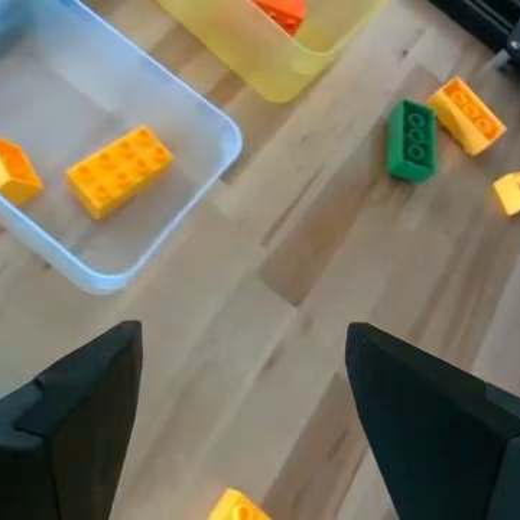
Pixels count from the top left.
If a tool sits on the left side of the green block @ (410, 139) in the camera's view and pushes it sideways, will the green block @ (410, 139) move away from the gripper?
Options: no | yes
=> yes
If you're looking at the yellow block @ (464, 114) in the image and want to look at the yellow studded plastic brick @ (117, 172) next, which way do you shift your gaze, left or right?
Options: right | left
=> left
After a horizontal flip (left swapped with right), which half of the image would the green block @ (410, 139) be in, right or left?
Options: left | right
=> left
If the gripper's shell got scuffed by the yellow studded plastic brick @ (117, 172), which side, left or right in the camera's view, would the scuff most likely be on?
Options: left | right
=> left
